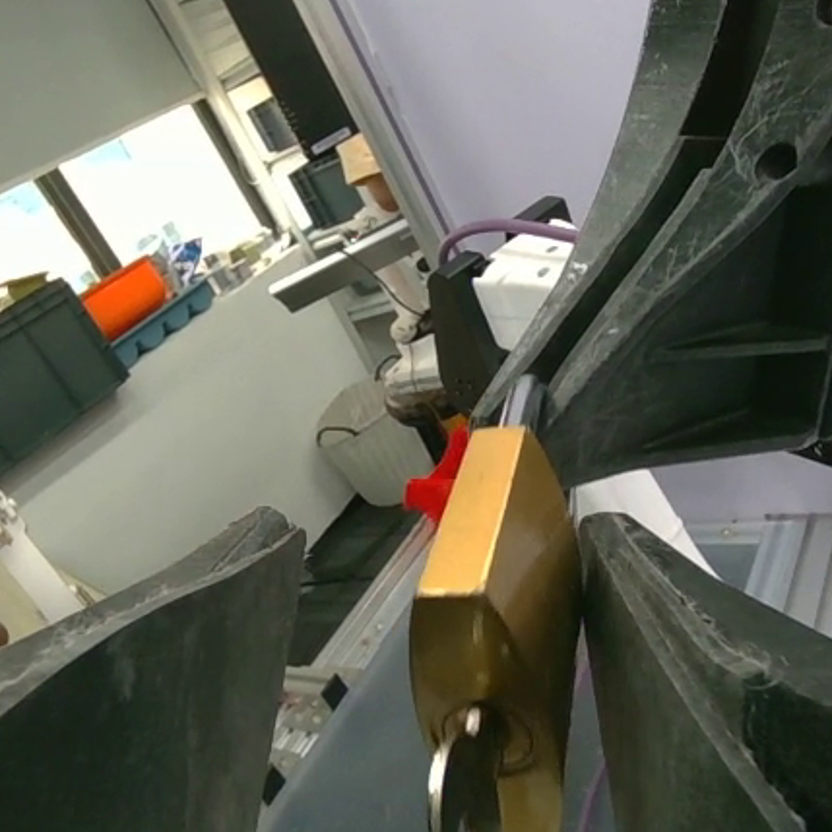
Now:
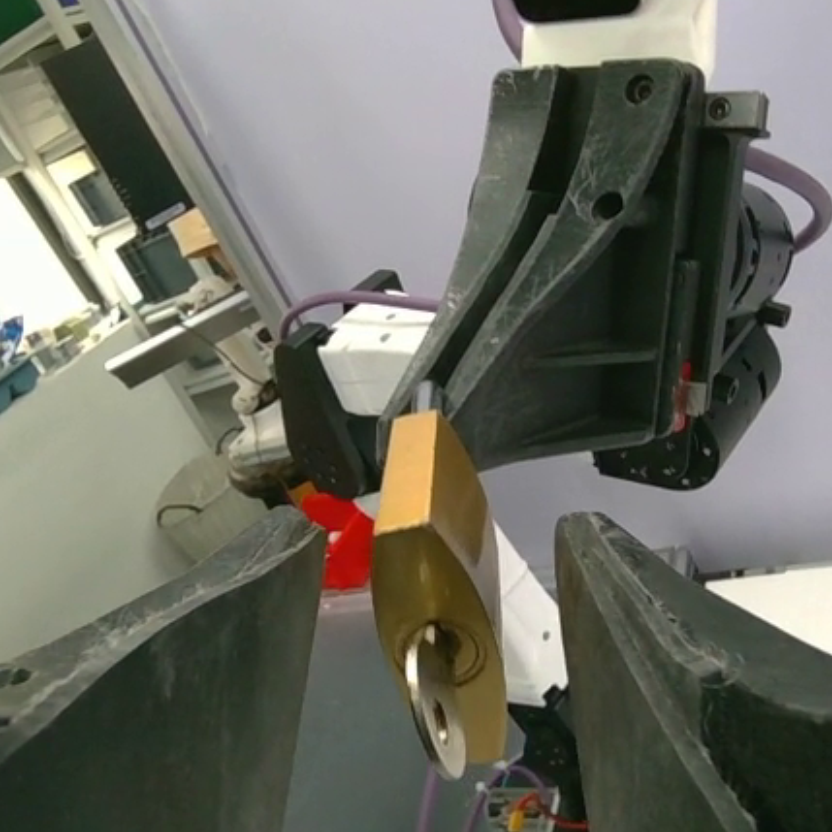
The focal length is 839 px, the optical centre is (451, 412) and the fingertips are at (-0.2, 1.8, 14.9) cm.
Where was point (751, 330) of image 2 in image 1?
out of view
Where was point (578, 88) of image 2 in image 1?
[759, 2]
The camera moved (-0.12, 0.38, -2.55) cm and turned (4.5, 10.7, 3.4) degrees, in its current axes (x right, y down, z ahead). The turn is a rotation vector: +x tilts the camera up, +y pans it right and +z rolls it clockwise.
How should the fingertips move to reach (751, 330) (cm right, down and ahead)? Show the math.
Match in image 1: out of view, so can't triangulate
Estimated depth: about 33.7 cm
Right of the camera = (x - centre x) * depth / focal length = (751 - 451) * 33.7 / 839 = 12.1 cm
Down from the camera = (y - centre y) * depth / focal length = (330 - 412) * 33.7 / 839 = -3.3 cm
Offset = (right, down, depth) - fingertips = (12.1, -3.3, 33.7) - (-0.2, 1.8, 14.9) = (12.3, -5.1, 18.8) cm
Between the fingers? no
